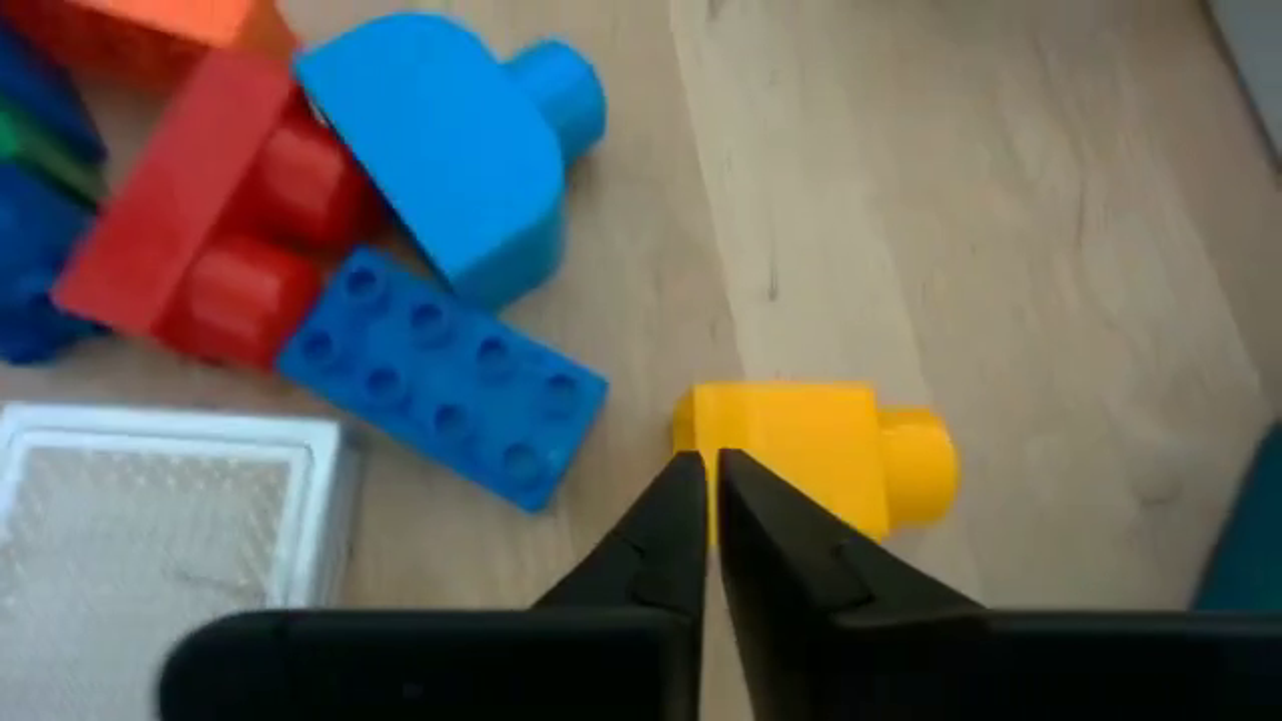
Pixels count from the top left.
the blue brick seen at column 407, row 357 width, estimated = 0.031 m.
longest extent of the blue brick seen at column 407, row 357 = 0.062 m.
the blue brick seen at column 407, row 357 z distance from camera = 0.135 m.
